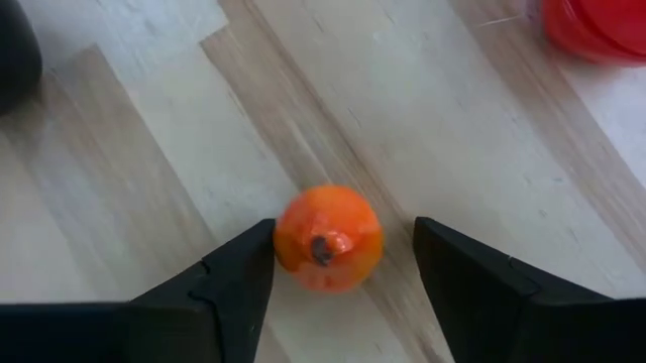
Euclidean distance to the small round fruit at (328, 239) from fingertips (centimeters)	2.8
